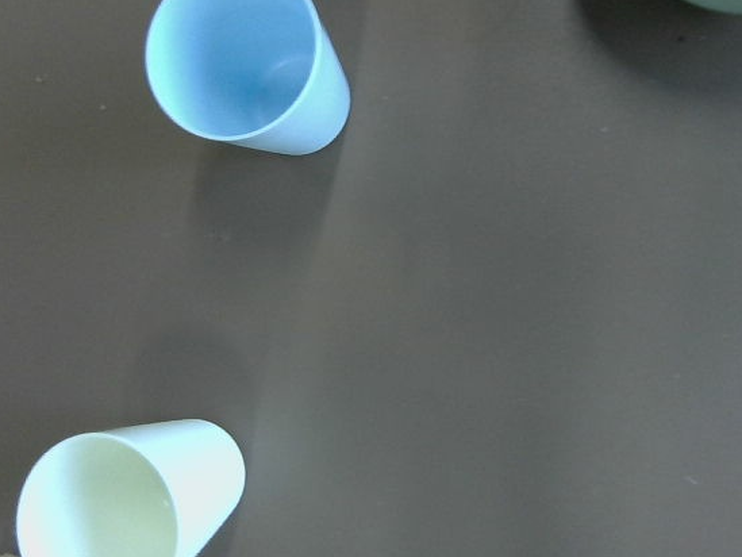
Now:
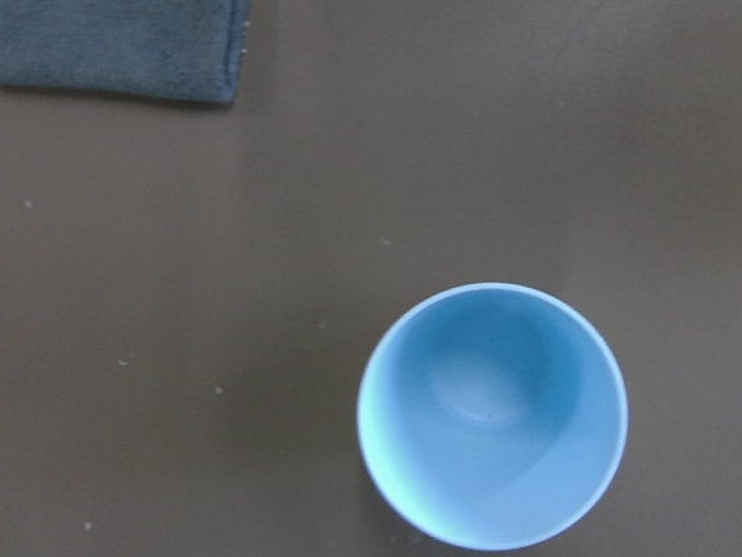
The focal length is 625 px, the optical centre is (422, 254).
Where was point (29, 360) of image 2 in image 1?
out of view
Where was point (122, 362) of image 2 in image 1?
[43, 77]
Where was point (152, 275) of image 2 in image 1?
[77, 14]
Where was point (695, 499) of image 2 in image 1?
[438, 227]
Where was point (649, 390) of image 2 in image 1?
[418, 138]
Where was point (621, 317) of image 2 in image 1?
[406, 80]
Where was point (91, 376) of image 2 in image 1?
[19, 85]
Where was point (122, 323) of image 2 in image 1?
[49, 48]
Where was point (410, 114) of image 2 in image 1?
out of view
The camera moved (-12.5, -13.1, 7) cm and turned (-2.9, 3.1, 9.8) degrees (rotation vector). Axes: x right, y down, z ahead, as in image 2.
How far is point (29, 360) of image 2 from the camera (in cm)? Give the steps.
Same point in image 1: out of view, so can't triangulate
Estimated depth ≈ 28.5 cm
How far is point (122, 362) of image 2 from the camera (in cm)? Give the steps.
Same point in image 1: (43, 77)
Lens distortion: small
Corrected for the turn = (43, 77) rotated by (2.9, -3.1, -9.8) degrees = (-39, 109)
Shift in y = 109 - 362 = -253 px
Pixels from centre = 109 - 254 = -145 px
Depth = (focal length * move down - pixels from centre * move ahead) / shift = (625 * (-13.1) - (-145) * 7) / (-253) = (-8187.5 - (-1015)) / (-253) = -7172.5 / (-253) = 28.3 cm
